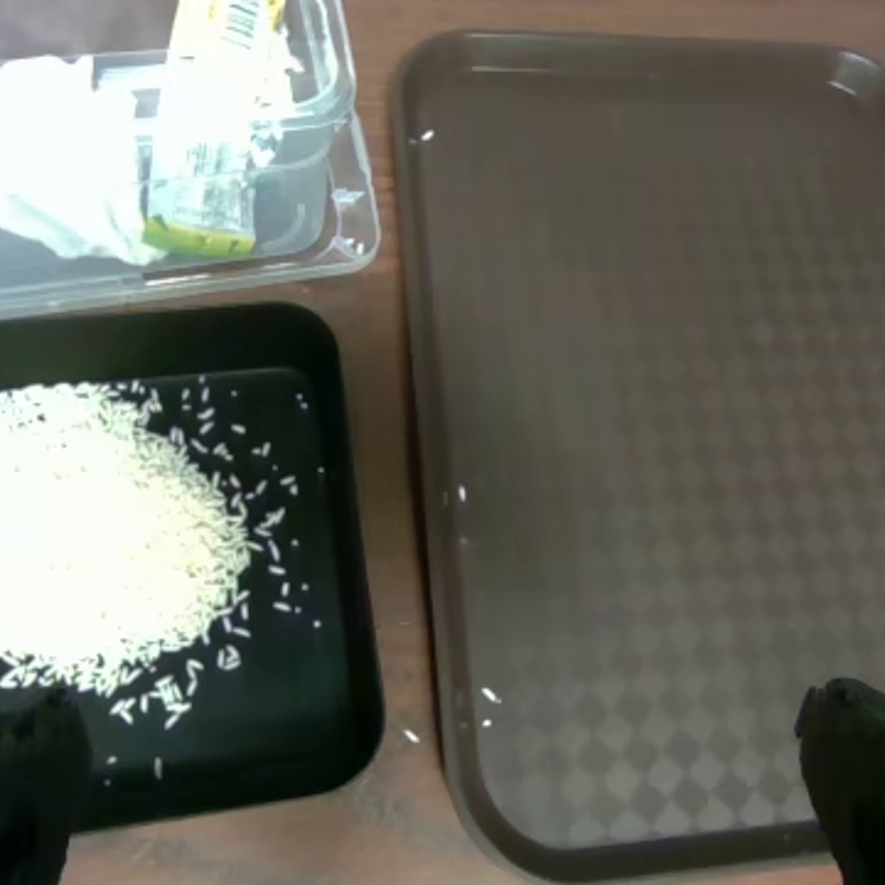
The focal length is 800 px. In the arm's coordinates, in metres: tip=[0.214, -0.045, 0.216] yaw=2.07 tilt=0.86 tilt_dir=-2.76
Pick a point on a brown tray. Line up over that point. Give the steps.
Brown tray: pixel (746, 507)
Where the gripper would land: (355, 757)
Gap right in the image ≈ 0.171 m
Gap up in the image ≈ 0.107 m
Image right, in the arm's axes = (cos(yaw), sin(yaw)) = (cos(2.07), sin(2.07)) = (-0.479, 0.878)
Image up, in the arm's axes = (-sin(yaw), cos(yaw)) = (-0.878, -0.479)
Move = gap right × image right + gap up × image up = 0.171 × (-0.479, 0.878) + 0.107 × (-0.878, -0.479) = (-0.176, 0.099) m
New position = tip + move = (0.214, -0.045) + (-0.176, 0.099) = (0.038, 0.054) m
Length of the move = √((-0.176)² + 0.099²) = 0.202 m
Lined up to begin with (within 0.02 m)? 0.202 ≥ 0.02, so no
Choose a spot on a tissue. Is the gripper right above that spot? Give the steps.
Tissue: pixel (15, 156)
Where the gripper would land: (355, 757)
Gap right in the image ≈ -0.163 m
Gap up in the image ≈ 0.244 m
Image right, in the arm's axes = (cos(yaw), sin(yaw)) = (cos(2.07), sin(2.07)) = (-0.479, 0.878)
Image up, in the arm's axes = (-sin(yaw), cos(yaw)) = (-0.878, -0.479)
Move = gap right × image right + gap up × image up = -0.163 × (-0.479, 0.878) + 0.244 × (-0.878, -0.479) = (-0.136, -0.260) m
New position = tip + move = (0.214, -0.045) + (-0.136, -0.260) = (0.078, -0.305) m
Length of the move = √((-0.136)² + (-0.260)²) = 0.293 m
Lined up (within 0.02 m)? 0.293 ≥ 0.02, so no
